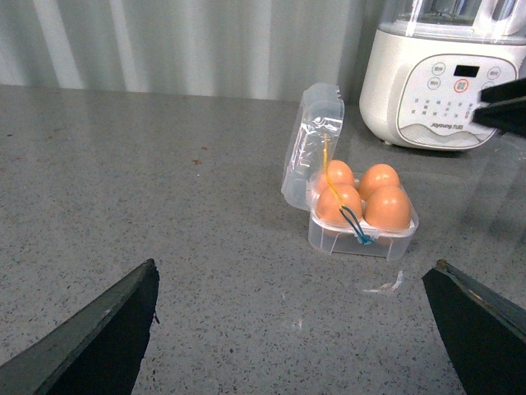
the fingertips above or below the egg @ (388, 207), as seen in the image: Below
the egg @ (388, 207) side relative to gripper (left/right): Right
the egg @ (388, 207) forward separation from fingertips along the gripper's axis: 17.3 cm
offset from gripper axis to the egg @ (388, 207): 10.4 cm to the right, then 8.0 cm down
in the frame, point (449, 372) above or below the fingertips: Below
